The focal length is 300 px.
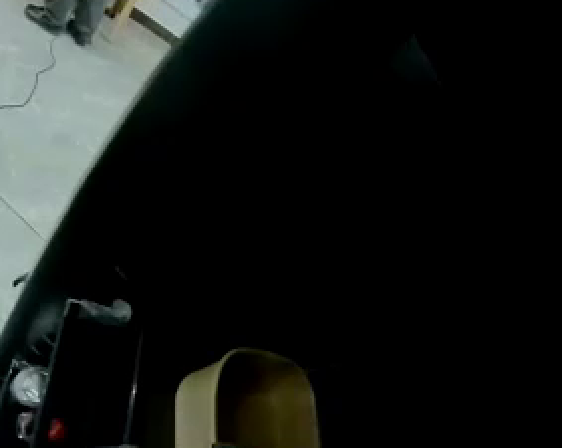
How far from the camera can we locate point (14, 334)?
0.872 ft

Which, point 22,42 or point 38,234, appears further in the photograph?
point 22,42

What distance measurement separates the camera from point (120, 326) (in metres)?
0.217

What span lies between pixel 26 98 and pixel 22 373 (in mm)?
1203

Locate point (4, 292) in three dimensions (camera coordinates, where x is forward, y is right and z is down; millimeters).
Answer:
(548, -711, 147)

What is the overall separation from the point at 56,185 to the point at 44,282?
2.977ft

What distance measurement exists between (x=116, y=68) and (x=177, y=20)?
3.661 feet

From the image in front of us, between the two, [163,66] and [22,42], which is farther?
[22,42]

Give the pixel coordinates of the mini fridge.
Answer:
(483, 94)

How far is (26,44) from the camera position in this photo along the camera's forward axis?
1.089 metres

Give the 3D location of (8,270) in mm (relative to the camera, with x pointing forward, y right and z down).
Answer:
(586, -728, 92)

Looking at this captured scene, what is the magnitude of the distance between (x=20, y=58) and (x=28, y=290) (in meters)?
1.514

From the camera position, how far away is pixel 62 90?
1133 mm

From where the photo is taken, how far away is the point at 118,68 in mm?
1593

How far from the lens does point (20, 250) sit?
644 millimetres

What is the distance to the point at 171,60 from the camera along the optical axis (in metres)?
0.114

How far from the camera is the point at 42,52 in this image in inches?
45.21
